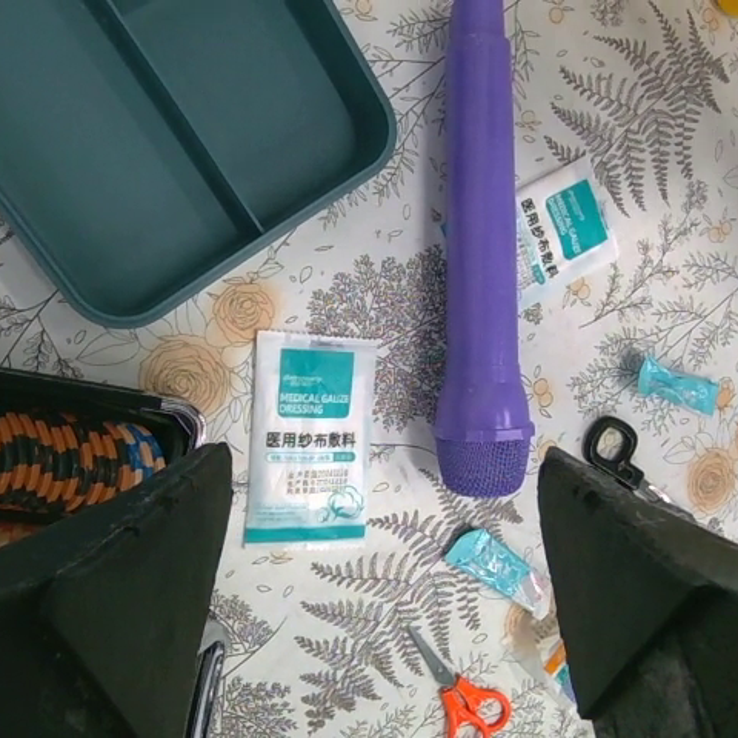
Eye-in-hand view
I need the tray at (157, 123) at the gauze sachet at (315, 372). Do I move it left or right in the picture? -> Right
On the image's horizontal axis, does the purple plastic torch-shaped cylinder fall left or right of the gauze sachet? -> Right
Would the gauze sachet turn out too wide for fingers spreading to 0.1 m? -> No
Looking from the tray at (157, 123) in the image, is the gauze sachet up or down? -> Down
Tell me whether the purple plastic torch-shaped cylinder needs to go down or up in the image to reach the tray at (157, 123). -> Up
